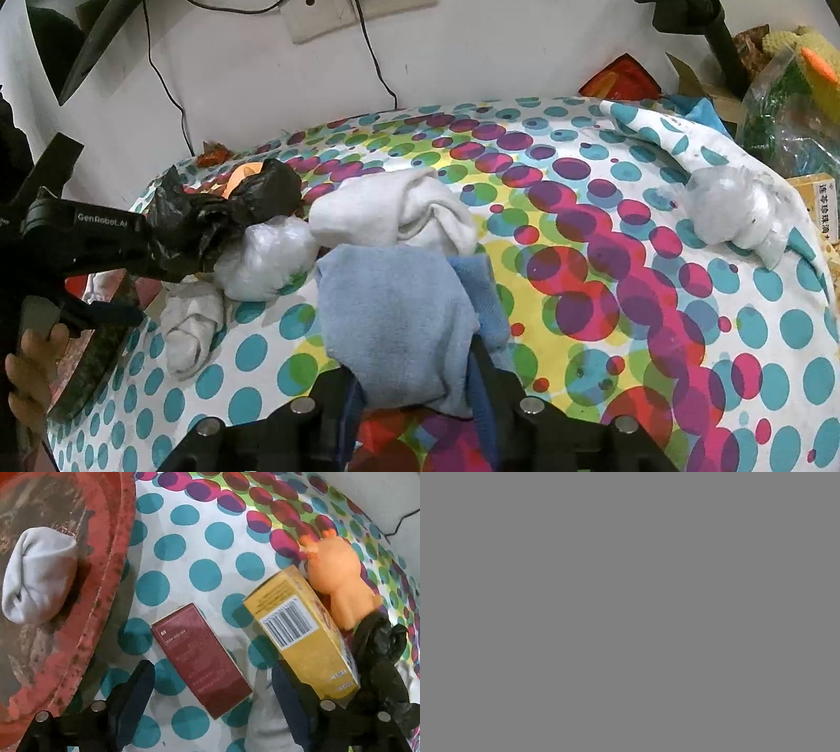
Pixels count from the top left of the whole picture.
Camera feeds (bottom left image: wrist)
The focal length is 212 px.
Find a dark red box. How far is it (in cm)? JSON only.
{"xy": [199, 658], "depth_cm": 10.8}
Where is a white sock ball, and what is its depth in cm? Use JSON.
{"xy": [38, 575], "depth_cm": 8.7}
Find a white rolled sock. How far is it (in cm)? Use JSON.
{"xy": [266, 746], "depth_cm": 10.4}
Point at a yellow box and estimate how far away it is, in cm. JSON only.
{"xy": [303, 635], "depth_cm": 10.2}
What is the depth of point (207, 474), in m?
0.18
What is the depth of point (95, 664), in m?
0.12
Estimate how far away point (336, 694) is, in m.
0.10
